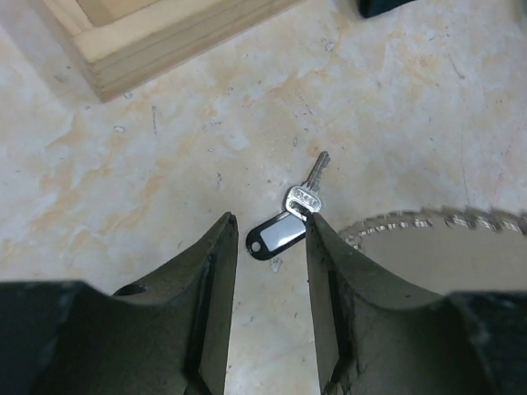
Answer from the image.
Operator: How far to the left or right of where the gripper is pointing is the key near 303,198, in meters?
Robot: The left-right offset of the key near 303,198 with respect to the end effector is 0.021 meters right.
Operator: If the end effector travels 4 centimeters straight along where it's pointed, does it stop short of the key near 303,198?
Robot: Yes
